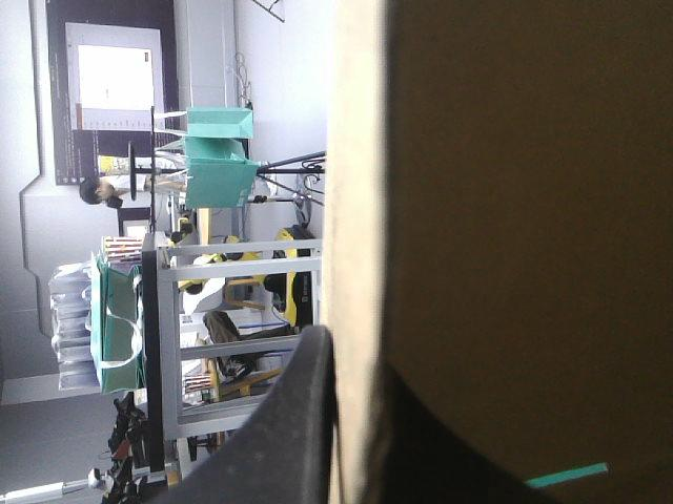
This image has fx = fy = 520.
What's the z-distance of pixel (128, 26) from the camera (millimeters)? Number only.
5595
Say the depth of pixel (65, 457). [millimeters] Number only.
4342
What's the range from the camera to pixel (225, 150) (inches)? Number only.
117.7
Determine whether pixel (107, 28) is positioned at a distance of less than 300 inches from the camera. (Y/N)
Y
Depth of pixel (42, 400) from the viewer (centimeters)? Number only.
530.7
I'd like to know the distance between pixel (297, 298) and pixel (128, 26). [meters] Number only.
3.812
